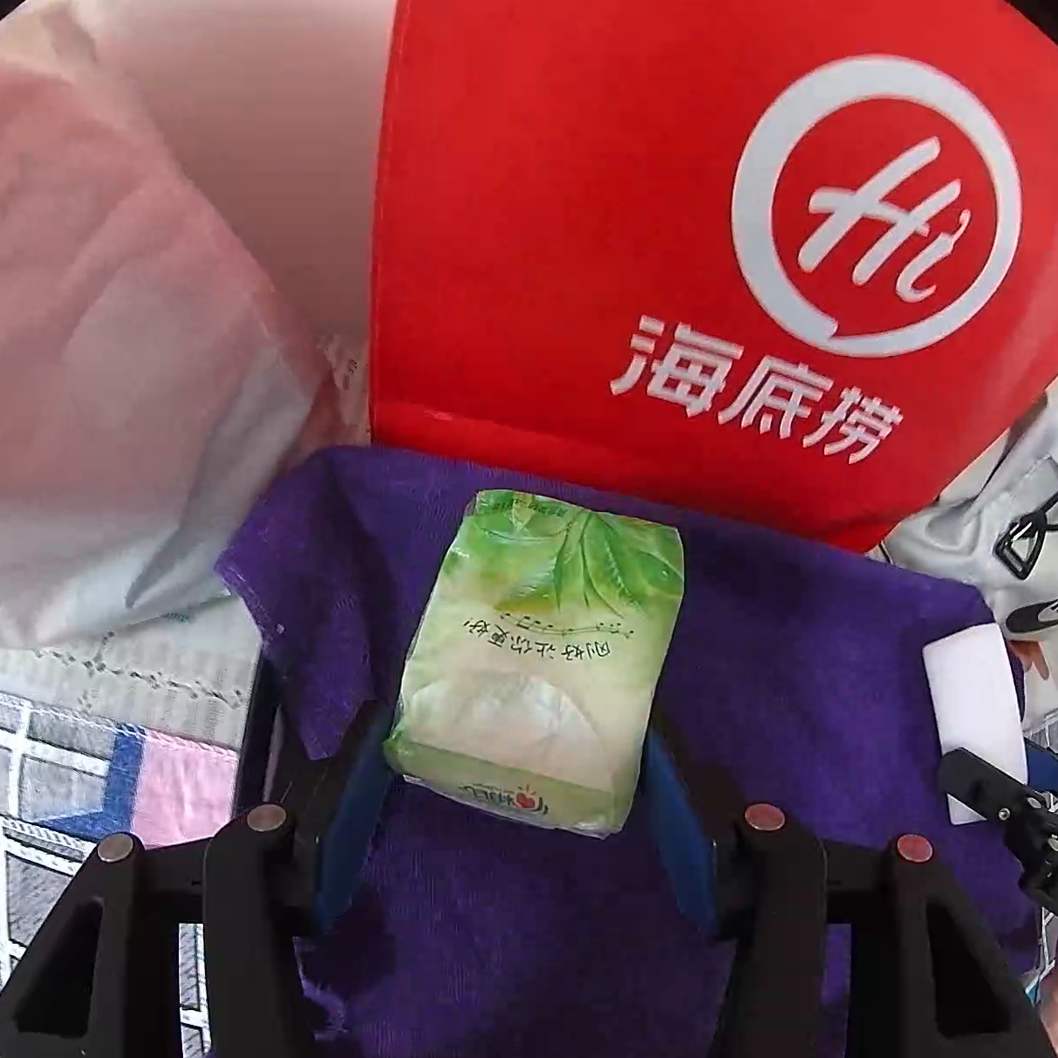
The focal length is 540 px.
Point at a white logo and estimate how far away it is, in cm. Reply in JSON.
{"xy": [853, 205], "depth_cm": 7.8}
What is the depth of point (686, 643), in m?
0.188
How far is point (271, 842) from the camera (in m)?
0.068
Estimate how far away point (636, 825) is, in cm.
15.5
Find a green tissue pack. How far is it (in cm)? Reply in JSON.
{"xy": [543, 638], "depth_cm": 11.2}
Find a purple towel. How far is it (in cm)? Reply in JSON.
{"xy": [500, 961], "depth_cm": 12.8}
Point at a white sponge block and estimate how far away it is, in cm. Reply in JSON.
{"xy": [969, 670], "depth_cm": 16.0}
